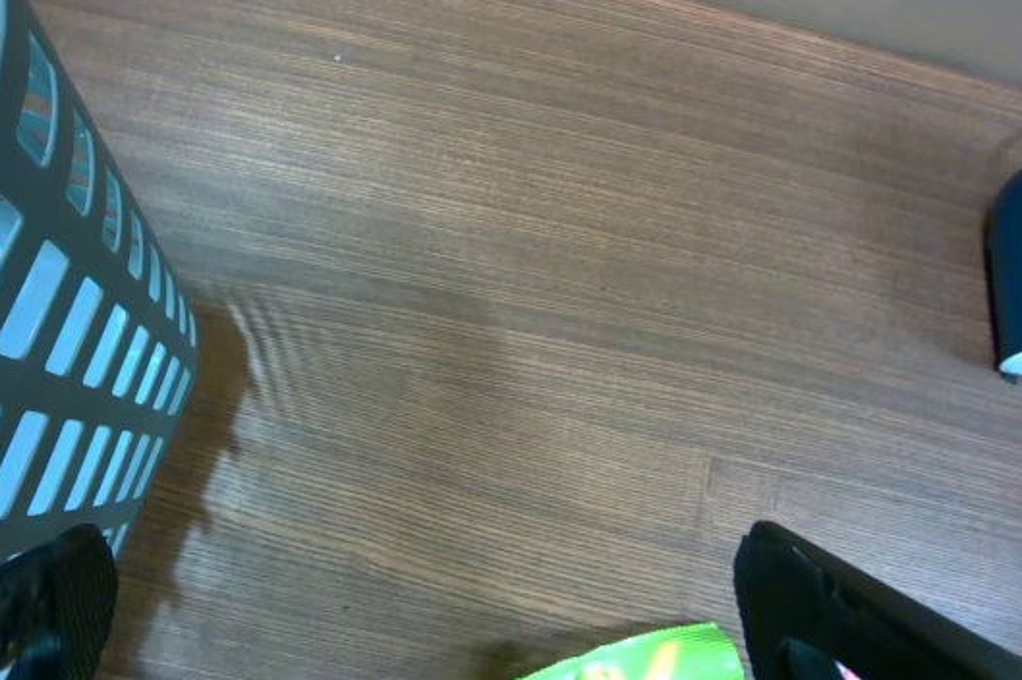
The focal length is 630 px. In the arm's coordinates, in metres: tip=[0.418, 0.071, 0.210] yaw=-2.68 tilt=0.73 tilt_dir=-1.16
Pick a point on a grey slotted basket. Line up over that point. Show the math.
Grey slotted basket: at (4, 354)
Spot straight below the gripper: (402, 525)
Error right in the picture ≈ -0.088 m
Error up in the picture ≈ 0.038 m
Picture right, in the arm's axes = (cos(yaw), sin(yaw)) = (cos(-2.68), sin(-2.68)) = (-0.895, -0.445)
Picture up, in the arm's axes = (-sin(yaw), cos(yaw)) = (0.445, -0.895)
Move = error right × picture right + error up × picture up = -0.088 × (-0.895, -0.445) + 0.038 × (0.445, -0.895) = (0.096, 0.005) m
New position = tip + move = (0.418, 0.071) + (0.096, 0.005) = (0.514, 0.076) m
Length of the move = √(0.096² + 0.005²) = 0.096 m
Lined up before the move (within 0.02 m)? 0.096 ≥ 0.02, so no
